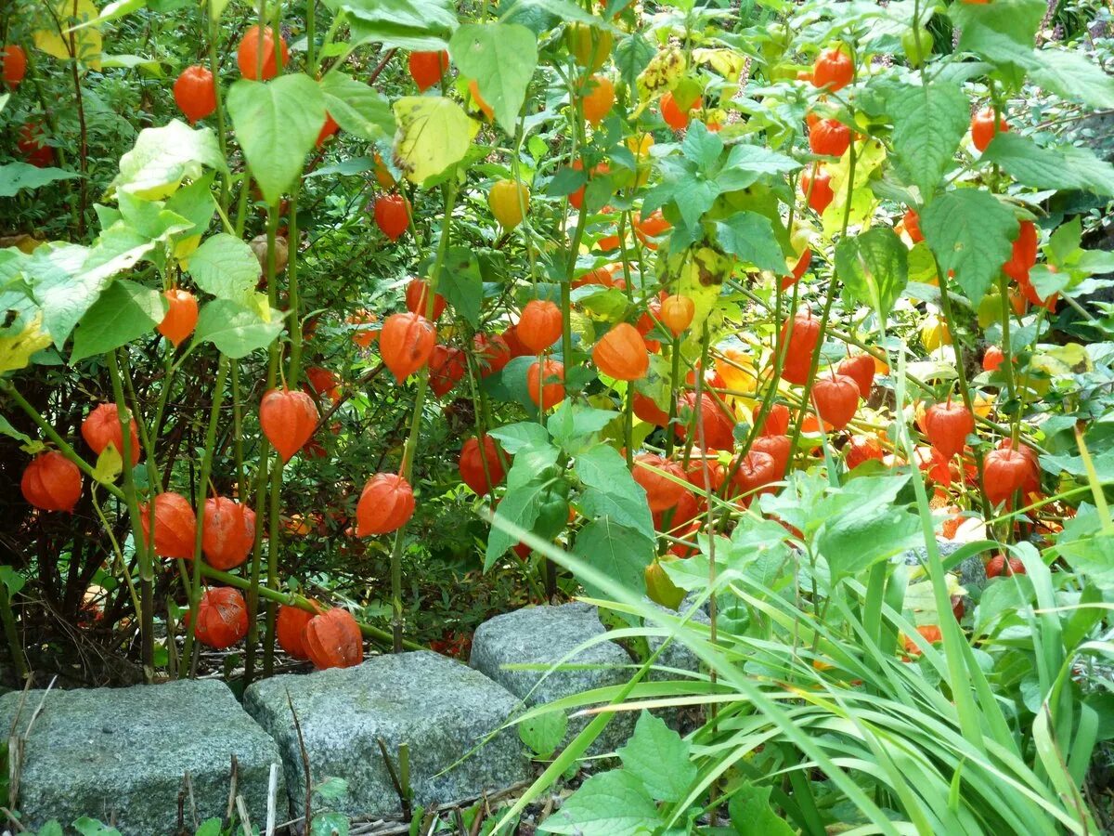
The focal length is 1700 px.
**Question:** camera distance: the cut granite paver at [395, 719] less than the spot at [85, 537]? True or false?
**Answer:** True

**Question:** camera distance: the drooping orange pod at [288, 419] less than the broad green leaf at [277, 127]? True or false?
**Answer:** False

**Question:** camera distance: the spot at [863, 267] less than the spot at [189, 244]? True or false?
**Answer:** False

